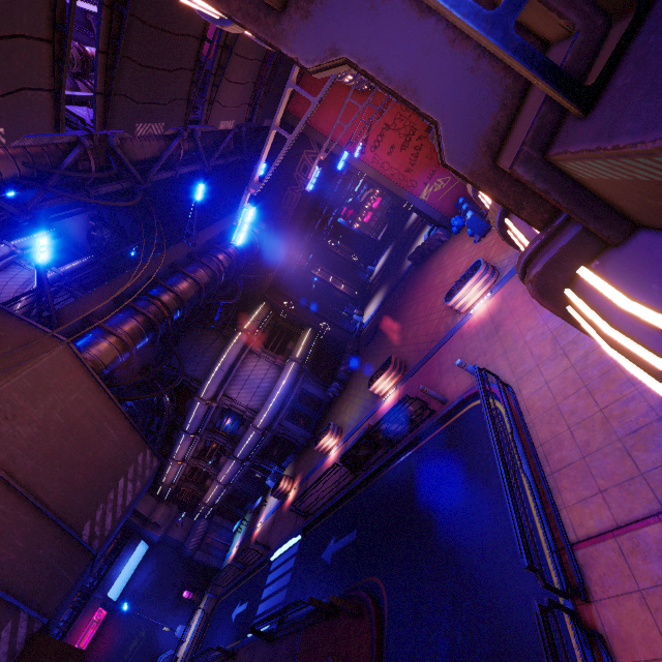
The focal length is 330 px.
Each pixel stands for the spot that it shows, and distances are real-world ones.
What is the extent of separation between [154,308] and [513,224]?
1381cm

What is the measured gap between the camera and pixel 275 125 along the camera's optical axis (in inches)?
187

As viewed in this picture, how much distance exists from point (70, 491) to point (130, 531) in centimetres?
3103

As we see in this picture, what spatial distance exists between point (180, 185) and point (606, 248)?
97.2ft

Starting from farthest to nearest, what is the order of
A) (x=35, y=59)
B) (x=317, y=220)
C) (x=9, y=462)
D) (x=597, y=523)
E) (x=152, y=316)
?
(x=317, y=220) → (x=152, y=316) → (x=9, y=462) → (x=35, y=59) → (x=597, y=523)

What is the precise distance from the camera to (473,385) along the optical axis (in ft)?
34.9

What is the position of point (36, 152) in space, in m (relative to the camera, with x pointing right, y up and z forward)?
(-8.11, 4.92, 9.12)

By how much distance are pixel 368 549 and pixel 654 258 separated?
41.3ft

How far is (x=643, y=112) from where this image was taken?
1.08 m

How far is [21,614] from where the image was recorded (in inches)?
283

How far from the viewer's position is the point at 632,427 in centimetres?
578

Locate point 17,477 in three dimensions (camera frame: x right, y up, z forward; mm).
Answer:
(-7032, -3278, 7414)

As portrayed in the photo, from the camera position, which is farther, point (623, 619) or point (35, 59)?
point (35, 59)

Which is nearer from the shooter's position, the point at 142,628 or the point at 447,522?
the point at 447,522

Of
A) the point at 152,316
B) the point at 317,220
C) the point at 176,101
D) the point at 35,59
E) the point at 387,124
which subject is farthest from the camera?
the point at 317,220

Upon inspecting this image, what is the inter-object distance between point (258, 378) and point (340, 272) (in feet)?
67.4

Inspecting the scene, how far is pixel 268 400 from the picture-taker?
24438mm

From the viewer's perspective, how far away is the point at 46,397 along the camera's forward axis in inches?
320

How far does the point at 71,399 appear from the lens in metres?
8.69

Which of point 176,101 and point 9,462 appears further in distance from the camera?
point 176,101

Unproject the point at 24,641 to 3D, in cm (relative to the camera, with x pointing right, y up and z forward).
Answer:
(-665, -674, 718)

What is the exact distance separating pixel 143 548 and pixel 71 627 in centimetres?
681

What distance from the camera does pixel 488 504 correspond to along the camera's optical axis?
311 inches
